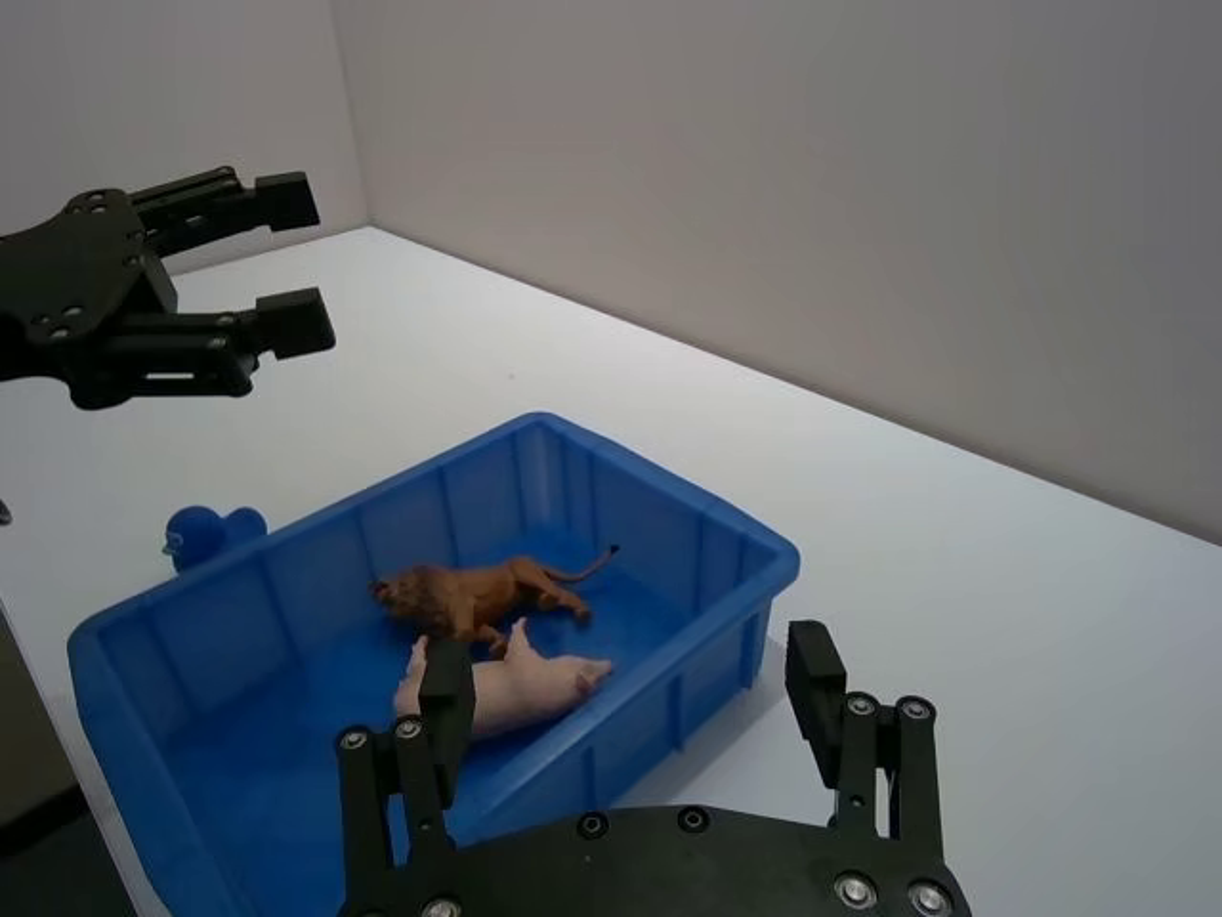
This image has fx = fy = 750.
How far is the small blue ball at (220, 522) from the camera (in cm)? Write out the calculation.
Actual size ≈ 5.0 cm
Edge pixels: (165, 548), (253, 508)
Size in the image = √((253 - 165)² + (548 - 508)²) = 97 px
Distance from the camera = focal length × actual size / size in the image = 750 × 5.0 / 97 = 38.7 cm
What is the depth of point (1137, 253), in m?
0.391
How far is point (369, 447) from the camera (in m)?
0.526
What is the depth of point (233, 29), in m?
0.776
